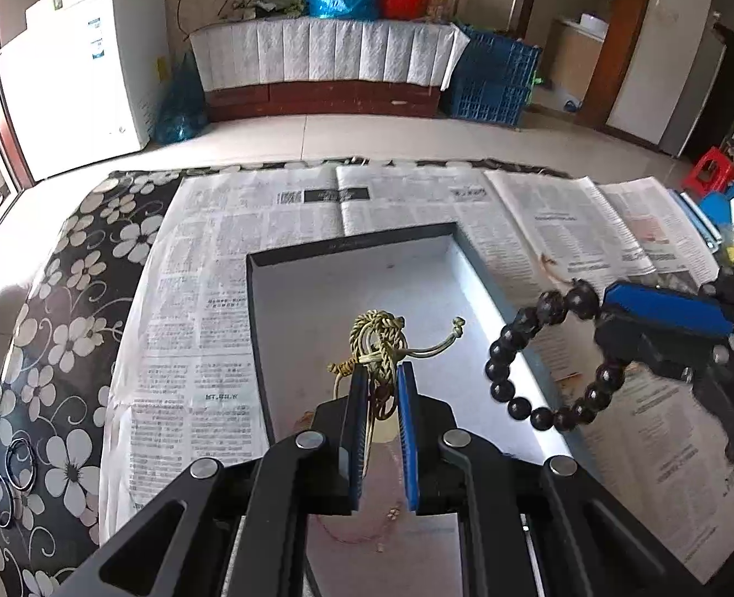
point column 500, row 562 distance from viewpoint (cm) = 4.1
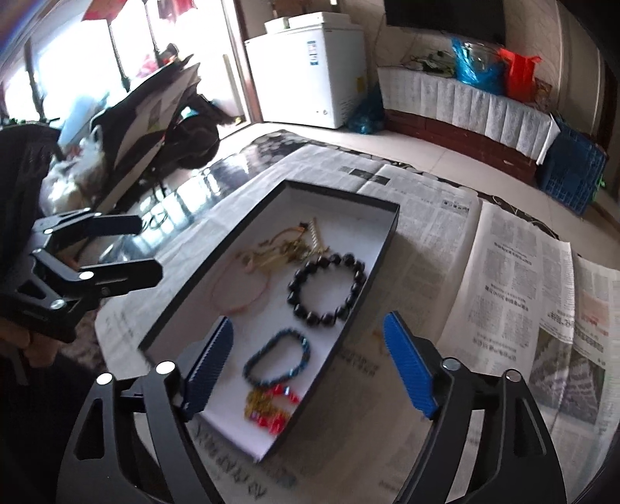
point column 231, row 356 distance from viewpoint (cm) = 21.5
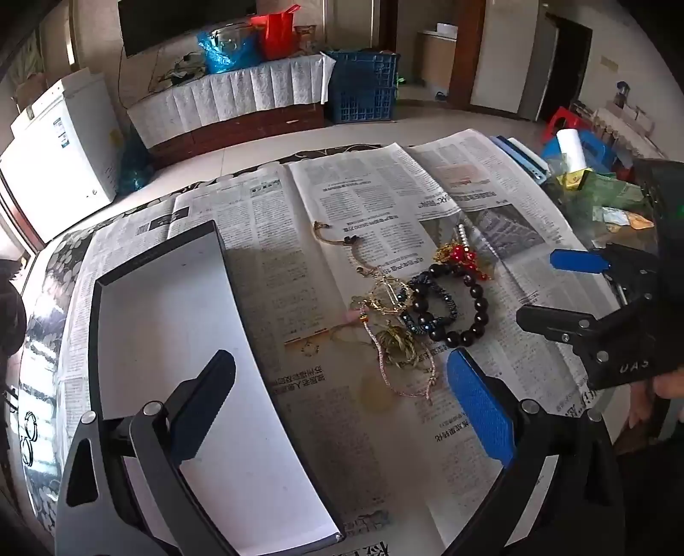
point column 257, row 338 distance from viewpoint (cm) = 21.8
